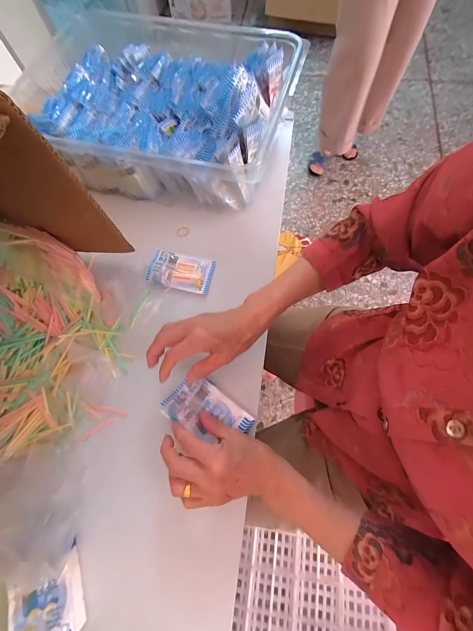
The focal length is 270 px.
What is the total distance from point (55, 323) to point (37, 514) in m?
0.241

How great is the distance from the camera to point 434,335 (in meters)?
0.250

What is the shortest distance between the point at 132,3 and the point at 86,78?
2101 mm

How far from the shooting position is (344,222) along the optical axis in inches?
13.76

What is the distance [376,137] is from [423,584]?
1.954 meters

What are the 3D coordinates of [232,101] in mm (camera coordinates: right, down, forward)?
(-5, -332, 428)

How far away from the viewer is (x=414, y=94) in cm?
171.7

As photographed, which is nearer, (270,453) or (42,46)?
(270,453)

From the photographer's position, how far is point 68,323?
42.6cm

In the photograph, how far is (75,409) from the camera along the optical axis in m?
0.392

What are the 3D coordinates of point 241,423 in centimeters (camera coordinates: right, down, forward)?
(0.7, 14.2, 35.9)

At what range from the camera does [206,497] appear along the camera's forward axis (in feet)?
0.997

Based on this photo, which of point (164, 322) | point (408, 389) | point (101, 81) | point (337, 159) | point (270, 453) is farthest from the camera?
point (337, 159)

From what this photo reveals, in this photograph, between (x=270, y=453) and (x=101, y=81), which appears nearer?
(x=270, y=453)

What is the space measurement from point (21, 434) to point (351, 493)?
1.591ft

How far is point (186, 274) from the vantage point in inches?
18.04

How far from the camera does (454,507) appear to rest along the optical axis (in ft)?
0.674

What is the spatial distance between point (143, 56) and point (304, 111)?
1.599m

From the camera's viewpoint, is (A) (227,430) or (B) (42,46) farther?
(B) (42,46)

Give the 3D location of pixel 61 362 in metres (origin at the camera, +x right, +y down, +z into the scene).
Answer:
(-0.253, 0.068, 0.405)

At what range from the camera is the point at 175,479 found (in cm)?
30.6

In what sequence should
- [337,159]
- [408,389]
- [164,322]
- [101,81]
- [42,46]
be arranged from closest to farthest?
[408,389], [164,322], [101,81], [42,46], [337,159]

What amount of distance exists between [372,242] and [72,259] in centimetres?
43.7
